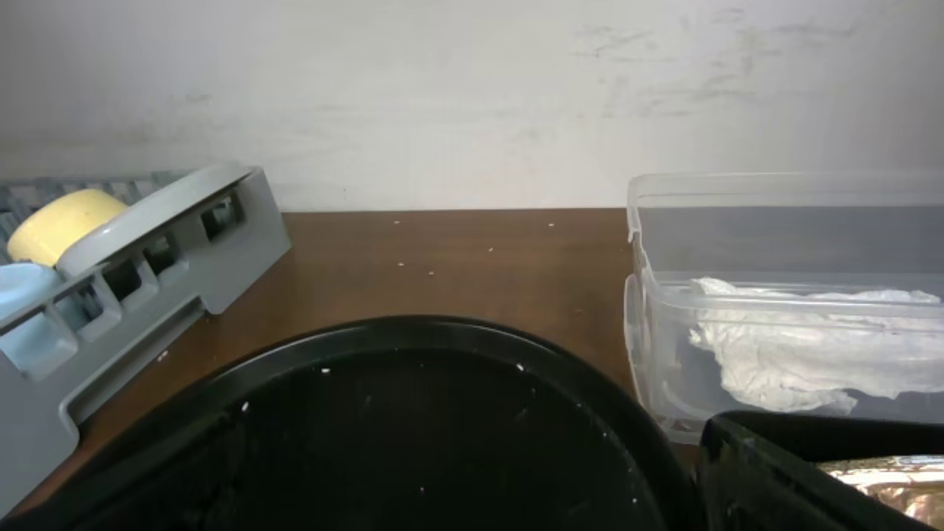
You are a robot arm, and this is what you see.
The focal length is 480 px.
Query: How far ahead, along the approach direction, is the gold wrapper at (903, 480) from the gripper fingers? Reply in plain English.
Result: Along the gripper's pointing direction, the gold wrapper at (903, 480) lies ahead of the fingertips by 92 millimeters.
Query: camera image wise should i go up or down to be aiming at the gold wrapper at (903, 480)
Reply in plain English.
Result: For pointing at the gold wrapper at (903, 480), the required shift in the wrist image is down.
Query: Give the lateral move that would center the gripper on the gold wrapper at (903, 480). Reply in plain English.
Result: The off-center distance of the gold wrapper at (903, 480) from the gripper centerline is 205 millimeters to the right.
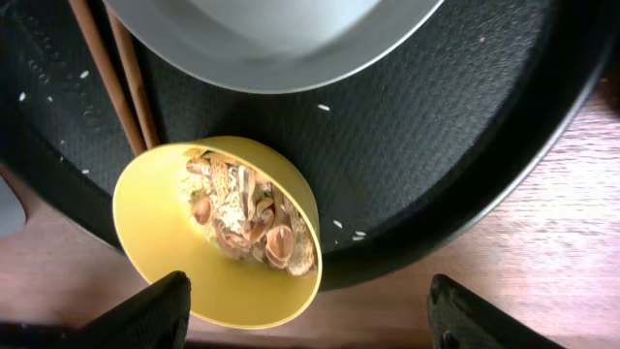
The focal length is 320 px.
Query: How far ahead, along the approach direction, is the grey-white plate at (262, 47) from the gripper fingers? Reply in plain English.
Result: Along the gripper's pointing direction, the grey-white plate at (262, 47) lies ahead of the fingertips by 100 millimeters.
Query: camera image wise should i go up or down to be aiming at the grey-white plate at (262, 47)
Reply in plain English.
Result: For pointing at the grey-white plate at (262, 47), the required shift in the wrist image is up.
Query: Give the lateral move that would center the gripper on the grey-white plate at (262, 47). Reply in plain English.
Result: The off-center distance of the grey-white plate at (262, 47) from the gripper centerline is 24 millimeters to the left.
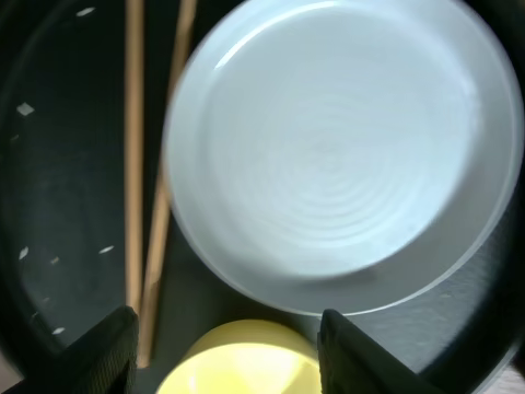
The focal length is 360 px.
Query: How far ahead, along the approach direction, is the black tray at (35, 171) from the gripper fingers? Reply in plain English.
Result: Along the gripper's pointing direction, the black tray at (35, 171) lies ahead of the fingertips by 142 millimeters.
Query: Give the lateral move that would center the gripper on the black tray at (35, 171). Reply in plain English.
Result: The off-center distance of the black tray at (35, 171) from the gripper centerline is 124 millimeters to the left.
